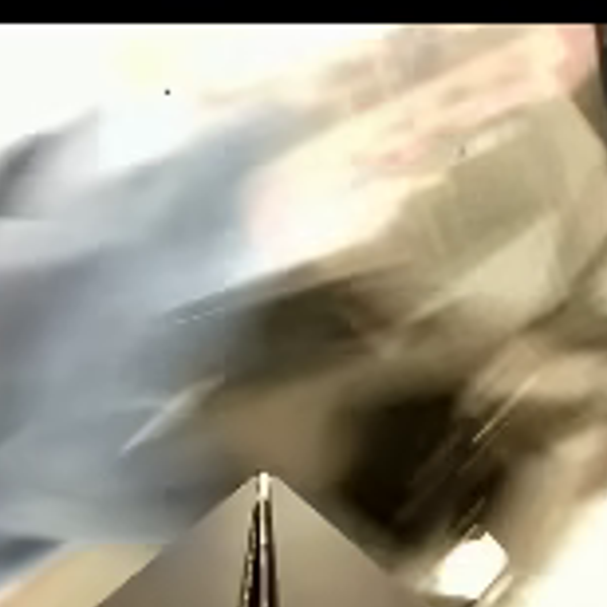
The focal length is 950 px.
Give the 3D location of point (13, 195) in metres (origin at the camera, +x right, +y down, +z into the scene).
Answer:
(-0.128, -0.048, 0.416)

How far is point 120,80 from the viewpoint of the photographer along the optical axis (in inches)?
18.38

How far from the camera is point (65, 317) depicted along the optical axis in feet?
1.397

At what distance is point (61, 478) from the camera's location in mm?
420

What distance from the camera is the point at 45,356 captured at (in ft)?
1.370

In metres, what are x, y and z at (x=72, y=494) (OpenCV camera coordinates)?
(-0.105, 0.087, 0.423)

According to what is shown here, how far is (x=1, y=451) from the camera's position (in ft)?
1.316

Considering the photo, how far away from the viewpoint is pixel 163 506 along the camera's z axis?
0.453m

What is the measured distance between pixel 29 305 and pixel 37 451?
0.065 metres

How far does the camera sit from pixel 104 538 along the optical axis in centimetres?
43.4

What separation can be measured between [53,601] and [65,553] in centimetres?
2.1

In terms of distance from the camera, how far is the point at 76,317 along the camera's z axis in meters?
0.431

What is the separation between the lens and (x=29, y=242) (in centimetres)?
41.8

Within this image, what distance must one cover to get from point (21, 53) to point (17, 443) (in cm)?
17.6

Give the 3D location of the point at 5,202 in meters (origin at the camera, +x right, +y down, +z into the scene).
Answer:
(-0.130, -0.044, 0.412)
